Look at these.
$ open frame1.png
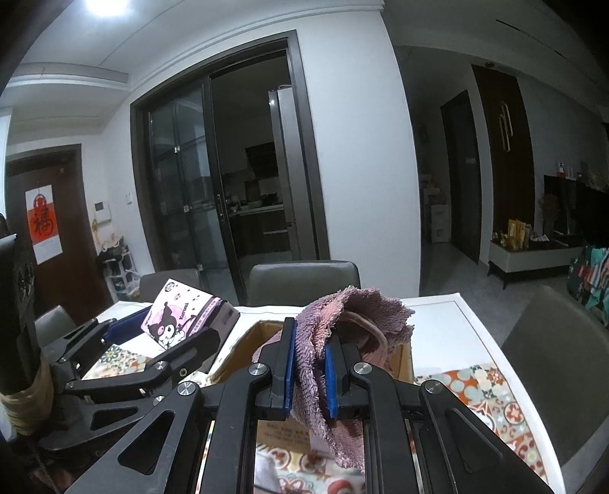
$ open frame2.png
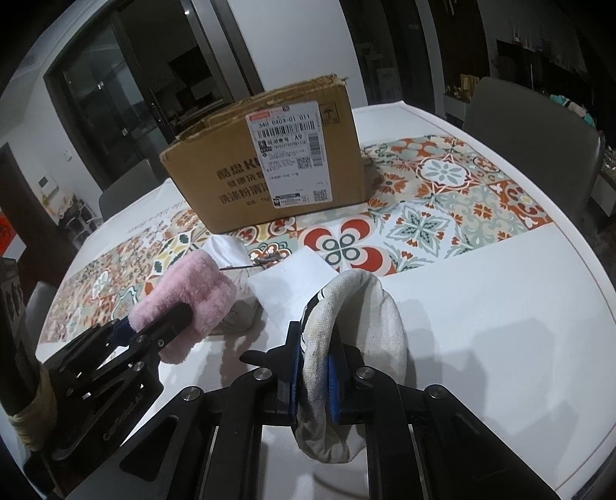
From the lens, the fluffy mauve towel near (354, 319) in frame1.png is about 12 centimetres away.
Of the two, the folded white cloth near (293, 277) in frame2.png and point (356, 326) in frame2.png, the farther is the folded white cloth near (293, 277) in frame2.png.
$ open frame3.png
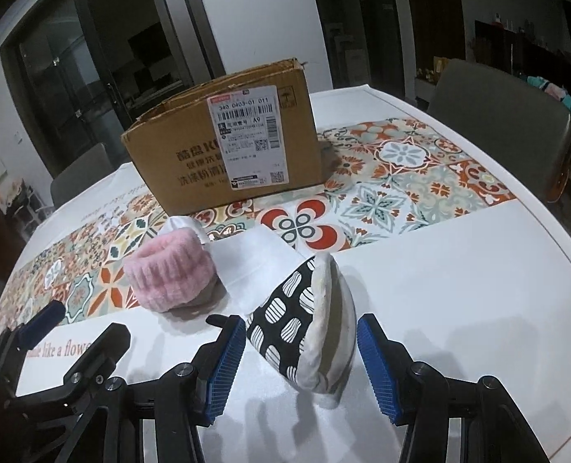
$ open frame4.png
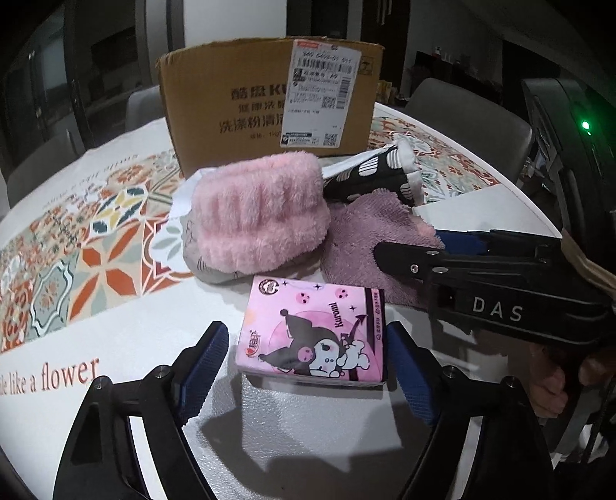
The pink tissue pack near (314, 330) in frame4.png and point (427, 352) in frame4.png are 5 centimetres apart.
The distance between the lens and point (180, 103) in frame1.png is 135 centimetres.
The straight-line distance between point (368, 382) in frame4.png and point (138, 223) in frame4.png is 24 centimetres.
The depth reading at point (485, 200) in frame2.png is 23 centimetres.
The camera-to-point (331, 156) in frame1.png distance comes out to 126 centimetres.
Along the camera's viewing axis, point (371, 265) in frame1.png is 146 centimetres out.
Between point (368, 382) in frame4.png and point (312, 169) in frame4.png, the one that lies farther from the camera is point (312, 169) in frame4.png.
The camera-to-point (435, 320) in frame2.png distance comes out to 17 centimetres.
